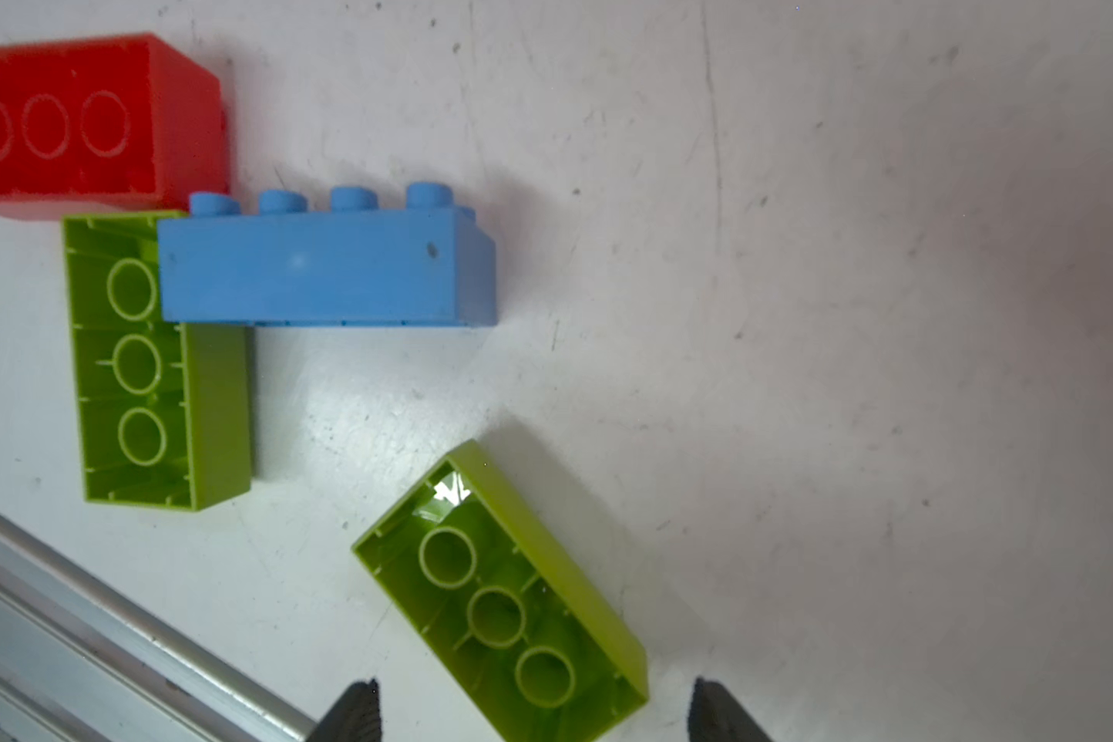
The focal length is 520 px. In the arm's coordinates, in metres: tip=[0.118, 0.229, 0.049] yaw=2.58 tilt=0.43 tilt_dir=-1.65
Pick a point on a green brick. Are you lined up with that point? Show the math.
Green brick: at (482, 580)
Spot straight below the gripper: (540, 658)
Offset right in the picture ≈ -0.013 m
Offset up in the picture ≈ 0.014 m
Picture right, in the arm's axes = (cos(yaw), sin(yaw)) = (cos(2.58), sin(2.58)) = (-0.846, 0.533)
Picture up, in the arm's axes = (-sin(yaw), cos(yaw)) = (-0.533, -0.846)
Move = offset right · picture right + offset up · picture up = -0.013 · (-0.846, 0.533) + 0.014 · (-0.533, -0.846) = (0.004, -0.019) m
Target = tip + move = (0.118, 0.229) + (0.004, -0.019) = (0.122, 0.210) m
Distance to move = √(0.004² + (-0.019)²) = 0.019 m
Lined up (within 0.02 m)? 0.019 < 0.02, so yes
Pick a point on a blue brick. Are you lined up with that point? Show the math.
Blue brick: at (354, 265)
Spot straight below the gripper: (540, 658)
Offset right in the picture ≈ -0.034 m
Offset up in the picture ≈ 0.076 m
Picture right, in the arm's axes = (cos(yaw), sin(yaw)) = (cos(2.58), sin(2.58)) = (-0.846, 0.533)
Picture up, in the arm's axes = (-sin(yaw), cos(yaw)) = (-0.533, -0.846)
Move = offset right · picture right + offset up · picture up = -0.034 · (-0.846, 0.533) + 0.076 · (-0.533, -0.846) = (-0.012, -0.082) m
Target = tip + move = (0.118, 0.229) + (-0.012, -0.082) = (0.106, 0.147) m
Distance to move = √((-0.012)² + (-0.082)²) = 0.083 m
Lined up (within 0.02 m)? 0.083 ≥ 0.02, so no
